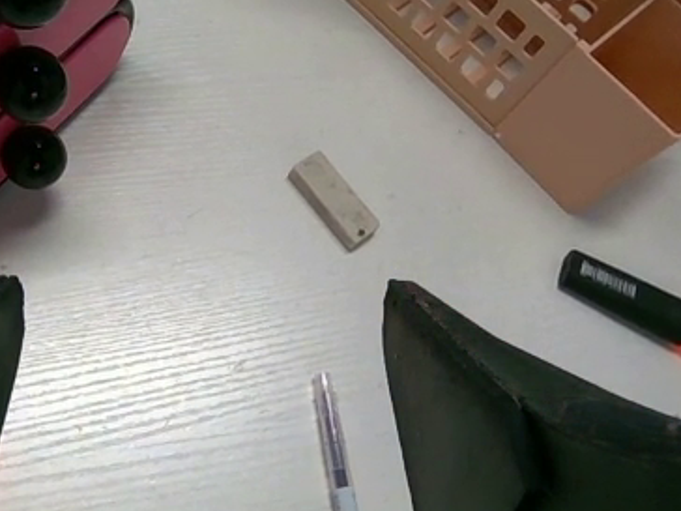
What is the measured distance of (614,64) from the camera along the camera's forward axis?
1.504 feet

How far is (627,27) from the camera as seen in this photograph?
1.449 feet

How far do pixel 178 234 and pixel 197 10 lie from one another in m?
0.150

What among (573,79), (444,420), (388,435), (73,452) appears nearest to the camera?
(444,420)

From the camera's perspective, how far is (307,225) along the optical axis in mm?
399

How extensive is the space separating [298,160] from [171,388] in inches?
5.80

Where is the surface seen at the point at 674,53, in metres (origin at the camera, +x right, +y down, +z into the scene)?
(0.186, -0.115, 0.439)

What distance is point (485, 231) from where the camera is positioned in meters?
0.437

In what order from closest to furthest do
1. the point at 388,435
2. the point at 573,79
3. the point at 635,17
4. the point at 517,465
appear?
the point at 517,465
the point at 388,435
the point at 573,79
the point at 635,17

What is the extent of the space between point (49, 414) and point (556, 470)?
0.290 metres

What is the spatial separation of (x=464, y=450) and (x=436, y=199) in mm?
340

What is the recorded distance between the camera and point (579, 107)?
0.409m

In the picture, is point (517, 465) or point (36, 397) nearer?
point (517, 465)

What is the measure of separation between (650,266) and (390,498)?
22.1cm

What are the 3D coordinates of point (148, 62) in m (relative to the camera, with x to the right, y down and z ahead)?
(-0.109, -0.110, 0.405)

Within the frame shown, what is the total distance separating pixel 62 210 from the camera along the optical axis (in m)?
0.355

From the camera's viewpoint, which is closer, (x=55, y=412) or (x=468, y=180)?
(x=55, y=412)

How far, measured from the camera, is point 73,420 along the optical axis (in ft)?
1.053

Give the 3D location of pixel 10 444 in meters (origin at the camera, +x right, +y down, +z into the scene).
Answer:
(-0.144, 0.083, 0.308)

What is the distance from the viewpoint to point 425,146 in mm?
447

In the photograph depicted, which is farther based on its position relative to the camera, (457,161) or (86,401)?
(457,161)

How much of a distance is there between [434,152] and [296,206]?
9.8cm

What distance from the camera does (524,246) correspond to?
1.452 feet
